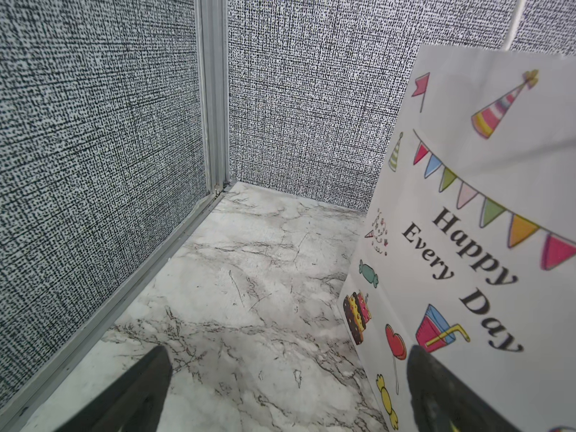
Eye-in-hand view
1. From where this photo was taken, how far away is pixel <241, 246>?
I'd say 14.6 inches.
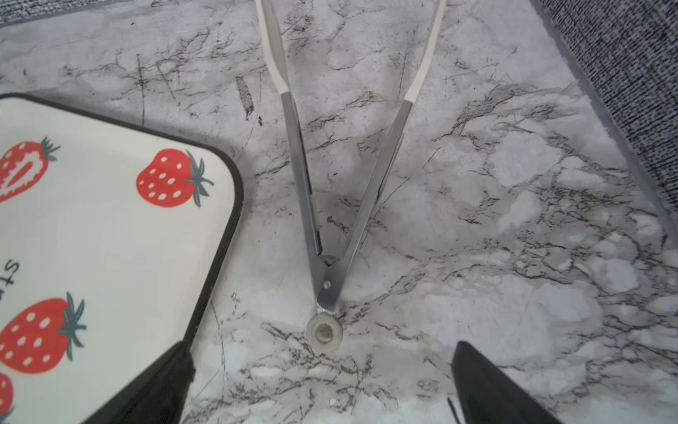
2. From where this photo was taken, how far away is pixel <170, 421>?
I'd say 3.0 inches.
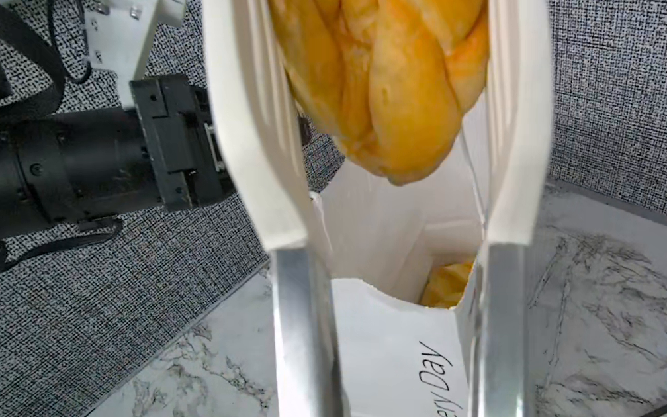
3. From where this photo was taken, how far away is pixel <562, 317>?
I'd say 18.2 inches.
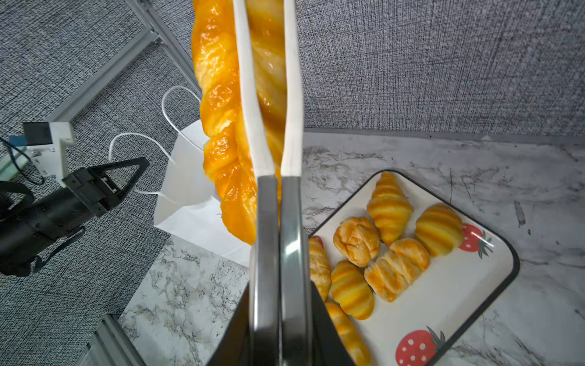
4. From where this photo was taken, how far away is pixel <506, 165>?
I'd say 15.7 inches.
